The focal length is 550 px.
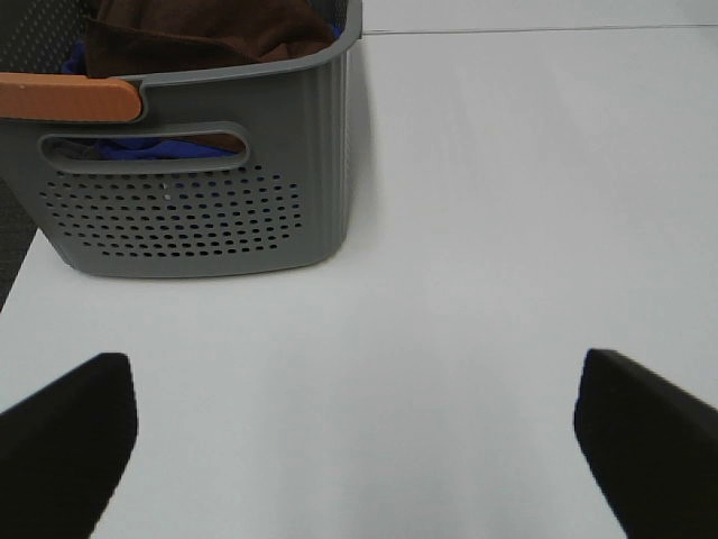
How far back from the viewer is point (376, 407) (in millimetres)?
369

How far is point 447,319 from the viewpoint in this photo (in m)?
0.41

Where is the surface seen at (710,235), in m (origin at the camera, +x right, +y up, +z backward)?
(0.295, 0.008, -0.467)

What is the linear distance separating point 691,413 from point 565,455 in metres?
0.29

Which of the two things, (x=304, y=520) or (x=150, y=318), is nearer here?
(x=304, y=520)

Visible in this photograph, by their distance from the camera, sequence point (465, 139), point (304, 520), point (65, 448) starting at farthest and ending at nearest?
point (465, 139), point (304, 520), point (65, 448)

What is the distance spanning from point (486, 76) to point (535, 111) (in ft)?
0.25

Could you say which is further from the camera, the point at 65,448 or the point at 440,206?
the point at 440,206

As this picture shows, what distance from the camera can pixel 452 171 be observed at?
519mm

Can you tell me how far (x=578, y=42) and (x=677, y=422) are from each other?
0.66 metres

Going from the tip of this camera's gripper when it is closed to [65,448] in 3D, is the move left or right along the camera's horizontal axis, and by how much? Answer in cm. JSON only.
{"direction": "left", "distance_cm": 4.8}

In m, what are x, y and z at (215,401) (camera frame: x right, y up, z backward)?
(-0.095, -0.105, -0.374)

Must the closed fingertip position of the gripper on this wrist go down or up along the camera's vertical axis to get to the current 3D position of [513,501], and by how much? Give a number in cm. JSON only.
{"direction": "down", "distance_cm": 11.9}

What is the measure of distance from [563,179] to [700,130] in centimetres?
16.3

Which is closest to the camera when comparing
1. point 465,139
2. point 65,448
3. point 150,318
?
point 65,448

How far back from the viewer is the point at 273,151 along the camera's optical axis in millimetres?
340

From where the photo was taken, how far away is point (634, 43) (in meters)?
0.66

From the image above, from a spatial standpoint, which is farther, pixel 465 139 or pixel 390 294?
pixel 465 139

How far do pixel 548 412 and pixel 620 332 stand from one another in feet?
0.29

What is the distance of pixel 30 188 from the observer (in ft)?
1.16

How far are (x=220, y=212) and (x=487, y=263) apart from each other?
21.4 centimetres

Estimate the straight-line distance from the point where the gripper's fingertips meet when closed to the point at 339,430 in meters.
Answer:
0.26

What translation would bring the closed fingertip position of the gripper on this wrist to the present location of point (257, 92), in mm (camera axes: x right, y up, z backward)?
(-54, 115, -183)

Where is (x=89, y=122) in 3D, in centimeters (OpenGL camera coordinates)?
(-14.7, 6.7, -30.7)

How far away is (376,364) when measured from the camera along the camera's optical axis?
389 millimetres

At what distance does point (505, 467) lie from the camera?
0.34 metres

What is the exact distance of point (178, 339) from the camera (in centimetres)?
40.4
